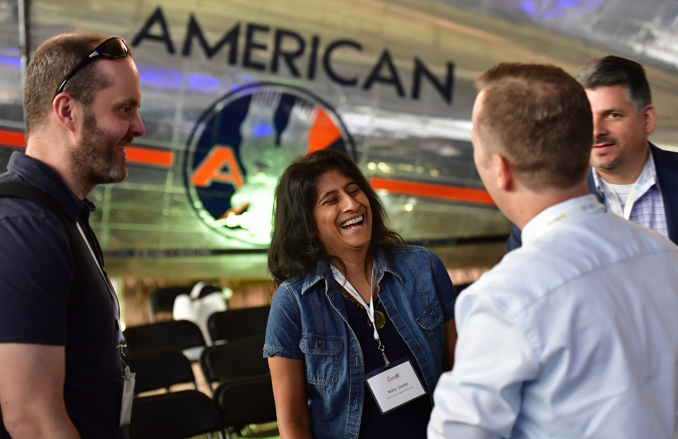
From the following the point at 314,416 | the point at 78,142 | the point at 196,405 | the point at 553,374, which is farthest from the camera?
the point at 196,405

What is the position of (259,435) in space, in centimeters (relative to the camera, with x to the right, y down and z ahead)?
(-51, 139, 367)

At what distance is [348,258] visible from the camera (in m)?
1.92

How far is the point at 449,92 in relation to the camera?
5.21 m

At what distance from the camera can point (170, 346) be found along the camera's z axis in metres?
3.88

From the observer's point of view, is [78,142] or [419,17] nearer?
[78,142]

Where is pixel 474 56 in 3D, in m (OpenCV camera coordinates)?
(1.26, -1.51, 5.30)

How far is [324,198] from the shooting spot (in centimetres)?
195

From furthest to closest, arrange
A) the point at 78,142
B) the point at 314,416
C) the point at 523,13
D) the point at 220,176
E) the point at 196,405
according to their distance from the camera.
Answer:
the point at 523,13
the point at 220,176
the point at 196,405
the point at 314,416
the point at 78,142

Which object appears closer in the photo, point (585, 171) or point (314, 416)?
point (585, 171)

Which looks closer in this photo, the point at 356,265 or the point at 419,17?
the point at 356,265

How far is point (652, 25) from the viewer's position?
542 centimetres

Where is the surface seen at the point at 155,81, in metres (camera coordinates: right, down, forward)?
(-1.43, -1.07, 4.44)

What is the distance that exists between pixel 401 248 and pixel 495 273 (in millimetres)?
1008

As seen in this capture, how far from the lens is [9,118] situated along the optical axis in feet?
13.6

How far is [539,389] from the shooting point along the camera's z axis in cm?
94

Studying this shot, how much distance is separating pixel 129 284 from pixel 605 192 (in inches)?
172

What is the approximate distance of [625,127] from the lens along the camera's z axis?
2.00 meters

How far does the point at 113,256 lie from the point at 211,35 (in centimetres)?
191

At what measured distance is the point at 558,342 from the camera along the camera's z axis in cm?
90

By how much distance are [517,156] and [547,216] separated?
12 cm

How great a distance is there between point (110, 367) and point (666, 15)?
5762 millimetres

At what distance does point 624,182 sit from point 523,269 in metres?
1.34
